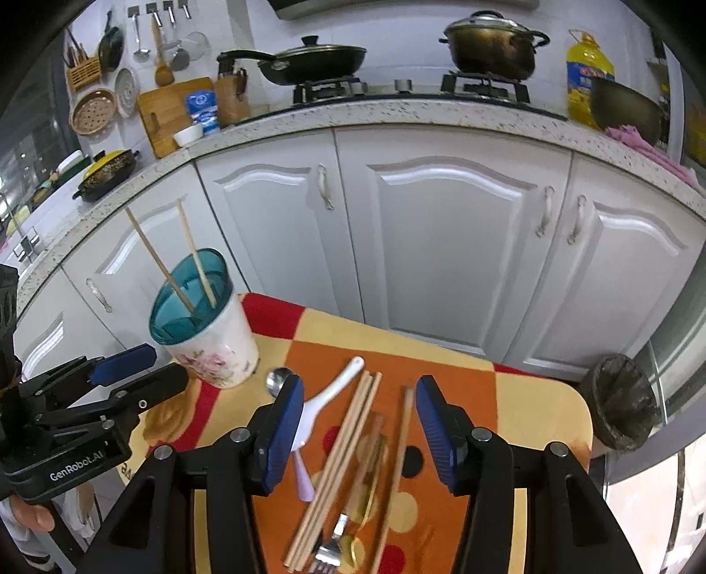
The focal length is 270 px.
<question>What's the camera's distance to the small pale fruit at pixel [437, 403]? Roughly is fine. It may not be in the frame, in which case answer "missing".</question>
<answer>missing</answer>
<question>How far is the spot at [241, 433] from me, looking through this camera? Roughly is fine.</question>
<answer>Approximately 77mm.</answer>
<question>How far does the camera sit from the spot at [279, 406]? Roughly is fine.</question>
<answer>That's 94mm.</answer>
<question>Give the pixel coordinates of any holder. It may not be in the frame, in which case answer "missing".</question>
<answer>[216, 353]</answer>
<question>If you measured straight from the spot at [200, 473] to the single chopstick at pixel [399, 446] with a ruler, what would you get? Roughly is fine. It may not be in the frame, in which case answer "missing".</question>
<answer>approx 220mm</answer>
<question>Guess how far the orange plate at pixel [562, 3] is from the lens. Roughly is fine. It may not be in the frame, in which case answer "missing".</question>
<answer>missing</answer>
